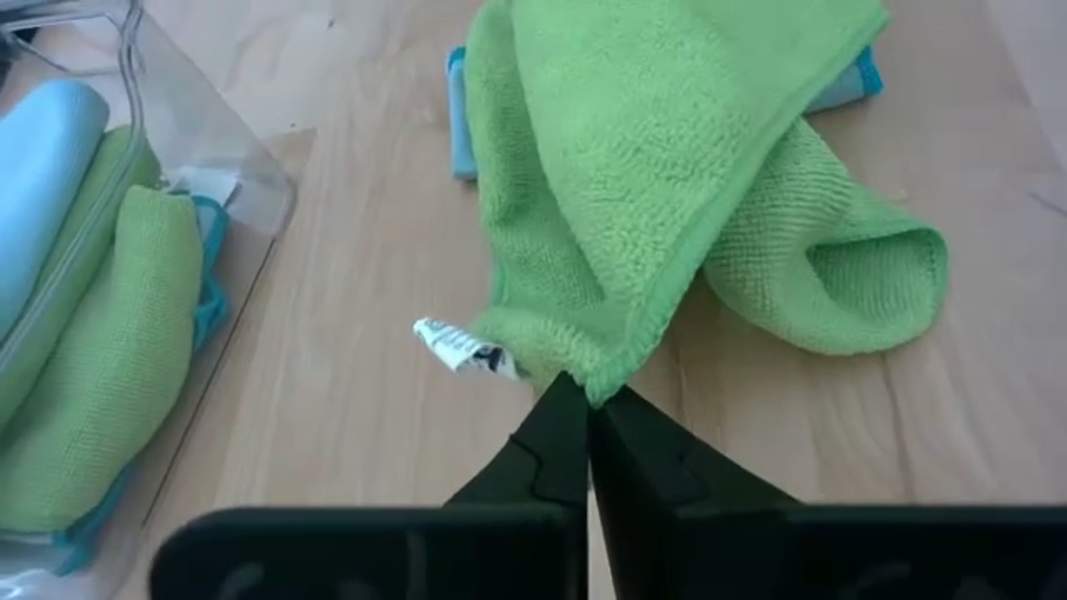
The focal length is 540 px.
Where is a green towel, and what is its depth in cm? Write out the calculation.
Location: (105, 392)
Edge pixels: (28, 532), (194, 214)
Span in pixels = √((194 − 28)² + (532 − 214)²) = 359 px
Actual span ≈ 14.2 cm
Distance from the camera = focal length × actual span ÷ span in pixels = 540 × 14.2 ÷ 359 = 21.4 cm
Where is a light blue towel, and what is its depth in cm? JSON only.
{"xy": [857, 84], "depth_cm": 21.2}
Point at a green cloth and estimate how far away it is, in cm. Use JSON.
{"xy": [35, 334], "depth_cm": 21.7}
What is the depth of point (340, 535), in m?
0.035
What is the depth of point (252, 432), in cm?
23.4
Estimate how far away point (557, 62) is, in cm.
15.2
